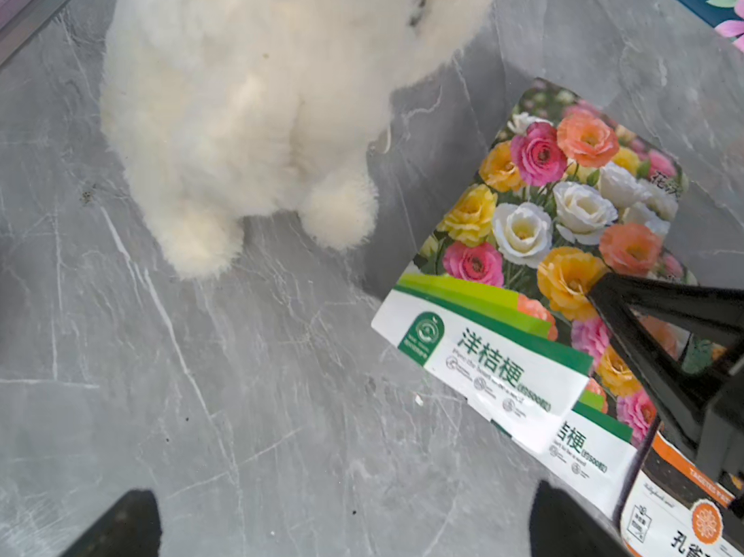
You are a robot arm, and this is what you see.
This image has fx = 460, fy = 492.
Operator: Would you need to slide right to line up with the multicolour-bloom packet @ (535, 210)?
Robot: Yes
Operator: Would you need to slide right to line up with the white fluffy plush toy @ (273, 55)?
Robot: No
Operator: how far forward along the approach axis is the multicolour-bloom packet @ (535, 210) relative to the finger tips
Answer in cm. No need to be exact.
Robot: ~18 centimeters
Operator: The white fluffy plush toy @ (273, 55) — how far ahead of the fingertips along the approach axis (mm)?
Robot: ~51 millimeters
